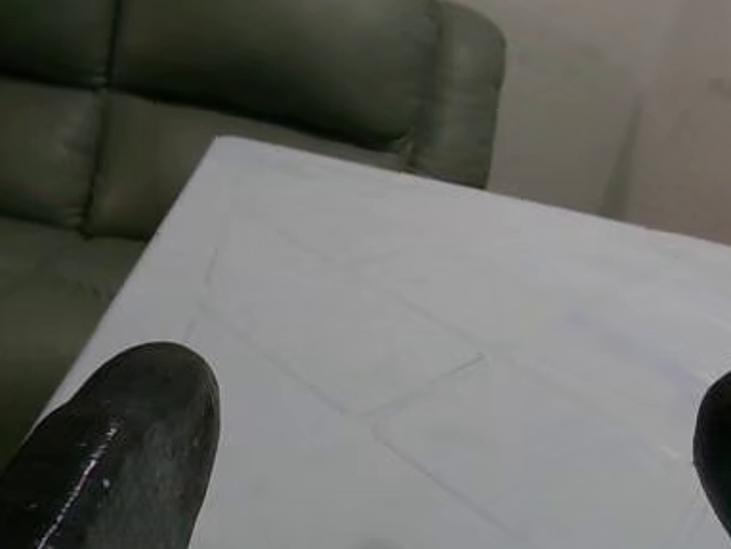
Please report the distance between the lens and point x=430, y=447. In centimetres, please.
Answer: That's 28 cm.
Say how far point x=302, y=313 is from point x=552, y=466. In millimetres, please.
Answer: It's about 144 mm.
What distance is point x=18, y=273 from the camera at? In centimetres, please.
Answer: Maybe 100 cm.
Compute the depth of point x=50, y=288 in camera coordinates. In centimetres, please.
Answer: About 97 cm.
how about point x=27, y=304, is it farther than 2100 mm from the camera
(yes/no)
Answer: no
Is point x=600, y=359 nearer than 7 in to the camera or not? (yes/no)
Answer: no
